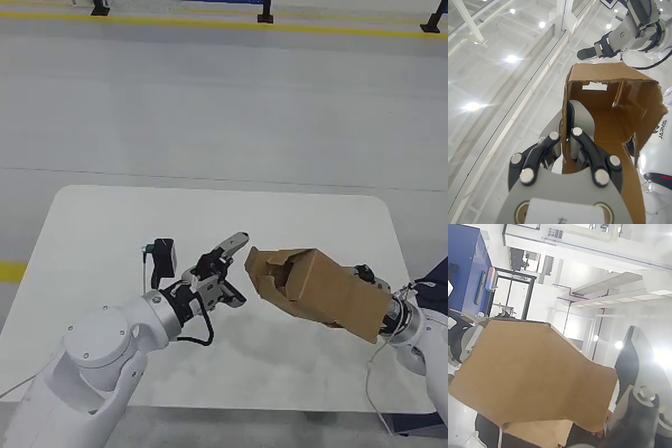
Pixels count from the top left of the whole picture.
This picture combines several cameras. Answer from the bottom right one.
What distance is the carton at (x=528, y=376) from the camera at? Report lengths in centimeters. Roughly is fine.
Looking through the camera, the carton at (x=528, y=376) is about 16 cm away.
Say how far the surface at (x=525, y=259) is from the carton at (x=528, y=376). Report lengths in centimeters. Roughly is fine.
The distance from the surface at (x=525, y=259) to the carton at (x=528, y=376) is 753 cm.
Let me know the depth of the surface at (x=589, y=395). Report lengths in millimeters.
Along the camera's viewing axis, the surface at (x=589, y=395) is 140 mm out.
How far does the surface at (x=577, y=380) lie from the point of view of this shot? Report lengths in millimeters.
In this image, the depth of the surface at (x=577, y=380) is roughly 145 mm.
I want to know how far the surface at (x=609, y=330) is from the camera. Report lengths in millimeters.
Measured from the camera, the surface at (x=609, y=330) is 7750 mm away.
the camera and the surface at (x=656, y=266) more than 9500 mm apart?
no
